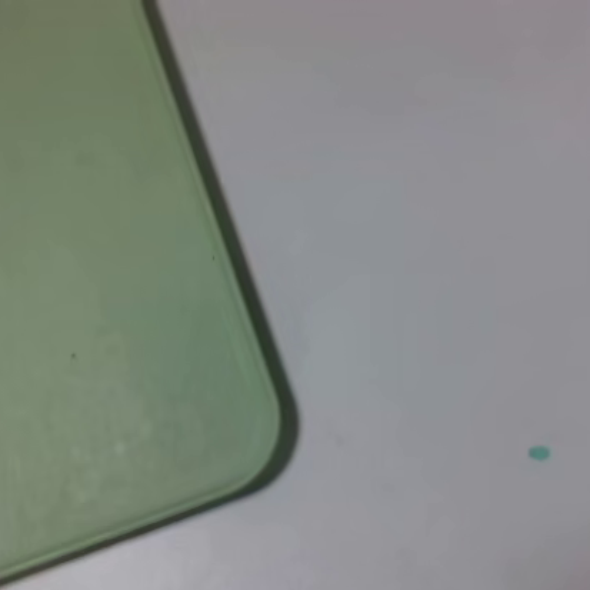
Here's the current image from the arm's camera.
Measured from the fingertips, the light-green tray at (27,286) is 32.3 cm away.
